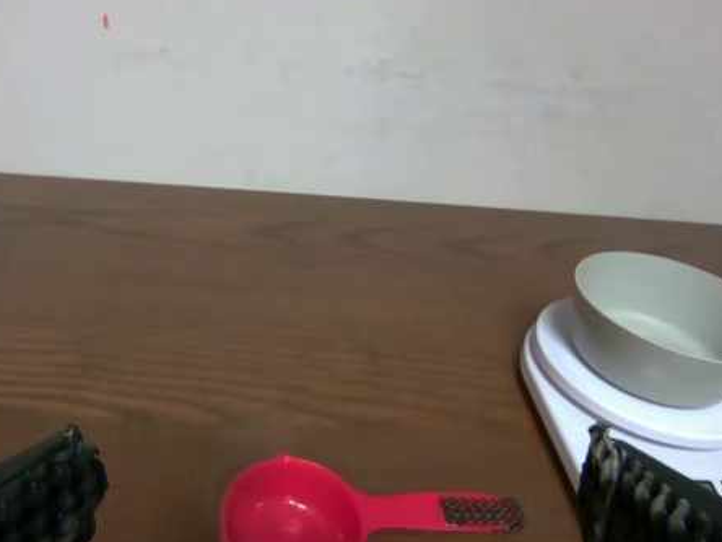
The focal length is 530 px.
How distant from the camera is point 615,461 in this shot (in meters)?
0.091

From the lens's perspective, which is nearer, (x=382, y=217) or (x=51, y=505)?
(x=51, y=505)

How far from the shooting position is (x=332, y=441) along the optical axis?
307mm

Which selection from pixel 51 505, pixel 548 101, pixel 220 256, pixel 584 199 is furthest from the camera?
pixel 584 199

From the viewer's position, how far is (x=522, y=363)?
0.367 metres

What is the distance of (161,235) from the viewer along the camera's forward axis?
493 mm

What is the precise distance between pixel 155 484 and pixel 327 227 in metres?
0.328

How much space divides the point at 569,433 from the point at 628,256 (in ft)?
0.465

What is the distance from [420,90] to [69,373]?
1.414ft

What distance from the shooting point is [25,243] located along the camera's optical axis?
1.490ft

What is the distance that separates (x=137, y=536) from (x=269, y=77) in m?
0.448

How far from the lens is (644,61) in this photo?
574mm

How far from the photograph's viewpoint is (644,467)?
0.084m

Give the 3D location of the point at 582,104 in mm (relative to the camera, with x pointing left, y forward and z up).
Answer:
(-245, 591, 183)

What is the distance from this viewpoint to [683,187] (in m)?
0.654

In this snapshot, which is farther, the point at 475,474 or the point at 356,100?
the point at 356,100

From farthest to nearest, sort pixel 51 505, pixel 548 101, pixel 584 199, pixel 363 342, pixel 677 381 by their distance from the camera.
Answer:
pixel 584 199
pixel 548 101
pixel 363 342
pixel 677 381
pixel 51 505

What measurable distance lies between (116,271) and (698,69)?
62.9 cm

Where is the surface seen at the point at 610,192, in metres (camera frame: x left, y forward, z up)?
(-0.302, 0.648, 0.094)

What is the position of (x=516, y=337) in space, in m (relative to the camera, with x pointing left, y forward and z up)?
(-0.121, 0.417, -0.052)

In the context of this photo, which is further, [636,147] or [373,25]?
[636,147]

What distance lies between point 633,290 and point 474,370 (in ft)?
0.414

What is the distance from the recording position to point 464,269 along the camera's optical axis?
50.1 centimetres
